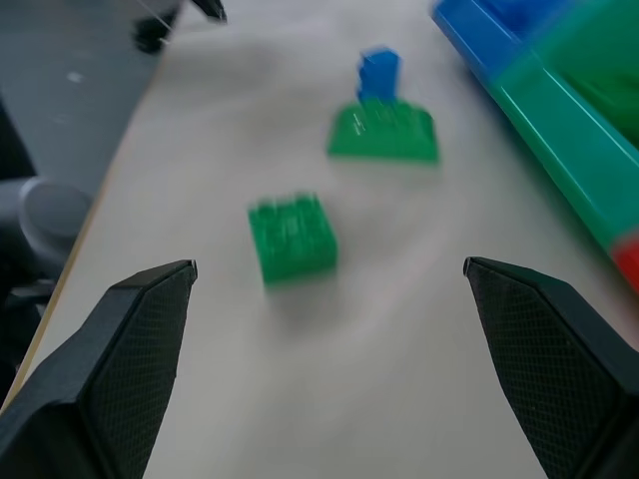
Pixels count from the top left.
width (the green brick near (296, 244)) - 1.2 inches
Euclidean distance the small blue block near (380, 64) to the green brick near (296, 244) - 5.6 inches
distance camera to the green brick near (296, 244) - 6.3 inches
